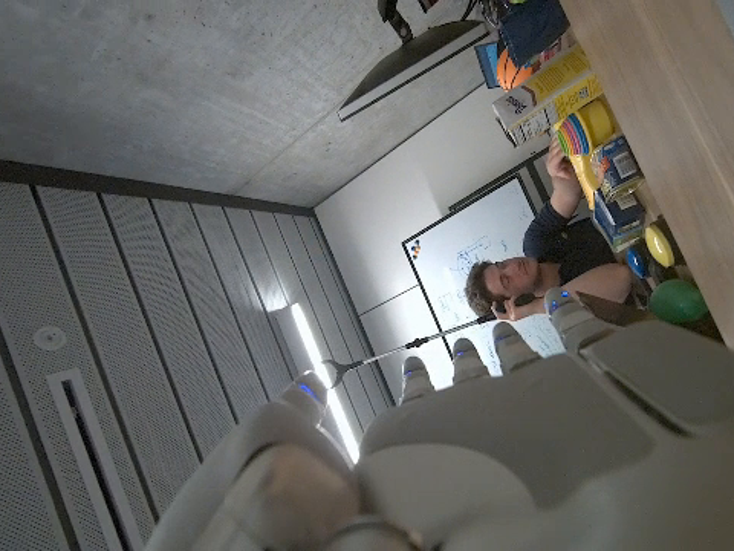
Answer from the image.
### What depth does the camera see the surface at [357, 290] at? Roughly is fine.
I'd estimate 9 feet.

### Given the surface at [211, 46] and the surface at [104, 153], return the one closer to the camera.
The surface at [211, 46] is the nearer one.

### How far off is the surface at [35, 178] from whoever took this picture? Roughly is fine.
Approximately 4 feet.

